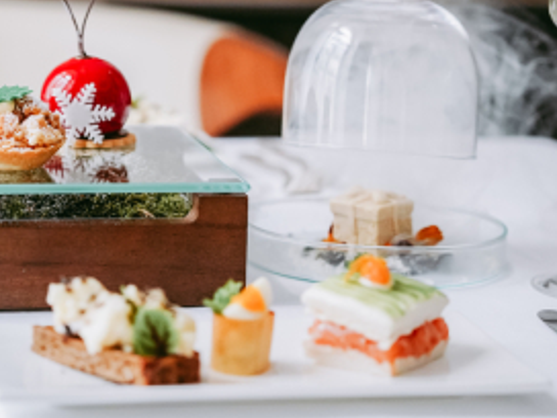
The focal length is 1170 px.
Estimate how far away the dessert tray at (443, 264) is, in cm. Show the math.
Edge pixels: (249, 236), (506, 251)
Physical size ≈ 16.7 cm
Size in the image = √((506 - 249)² + (251 - 236)²) = 257 px
Depth = focal length × physical size / size in the image = 1170 × 16.7 / 257 = 76.0 cm
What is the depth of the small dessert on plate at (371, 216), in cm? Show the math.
Edge pixels: (331, 210), (413, 210)
Physical size ≈ 5.4 cm
Size in the image = 413 - 331 = 82 px
Depth = focal length × physical size / size in the image = 1170 × 5.4 / 82 = 77.0 cm
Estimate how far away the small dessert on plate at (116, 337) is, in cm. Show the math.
Edge pixels: (33, 330), (199, 356)
Physical size ≈ 7.8 cm
Size in the image = √((199 - 33)² + (356 - 330)²) = 168 px
Depth = focal length × physical size / size in the image = 1170 × 7.8 / 168 = 54.3 cm
